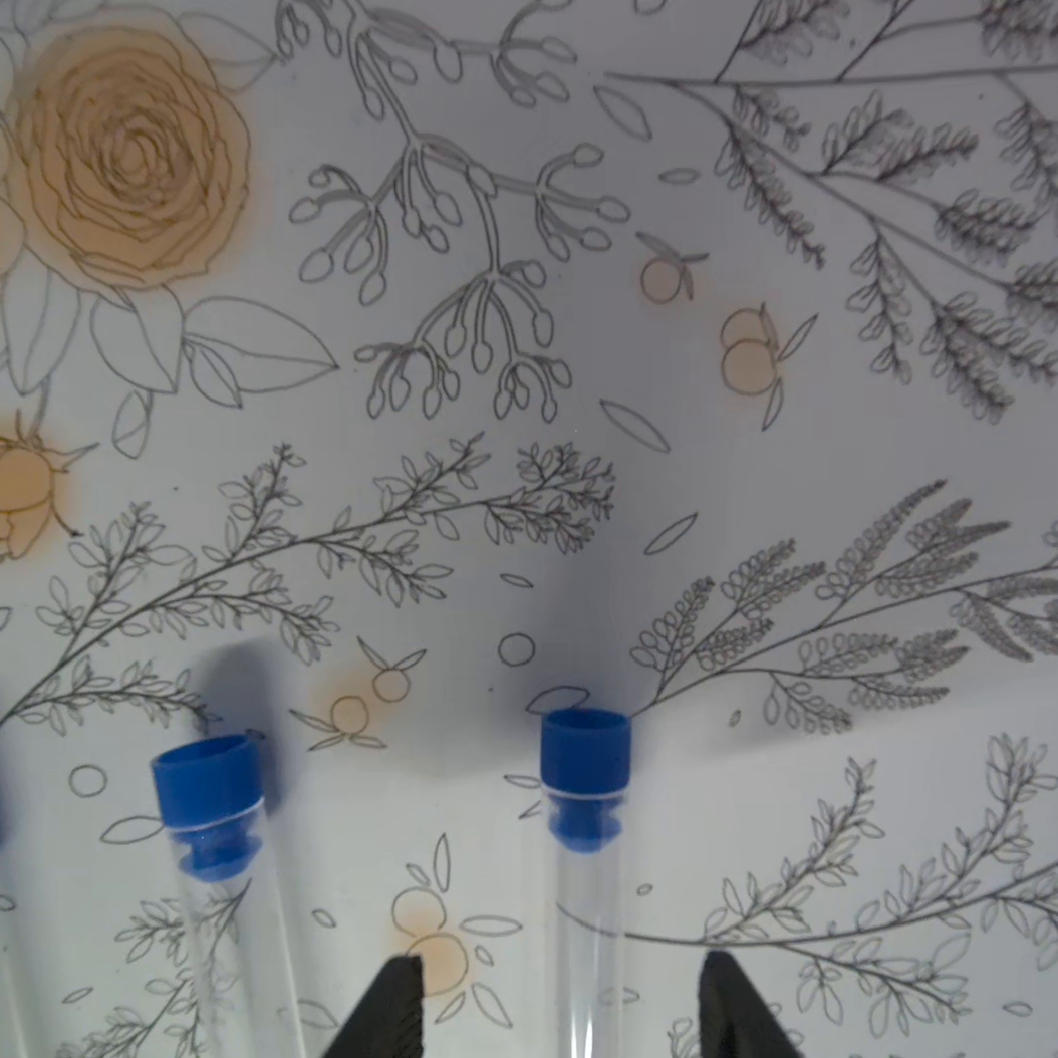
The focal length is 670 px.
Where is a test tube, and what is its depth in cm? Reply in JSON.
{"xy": [203, 775], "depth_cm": 10.7}
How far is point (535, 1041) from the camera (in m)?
0.128
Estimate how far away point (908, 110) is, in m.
0.115
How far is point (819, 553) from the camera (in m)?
0.121
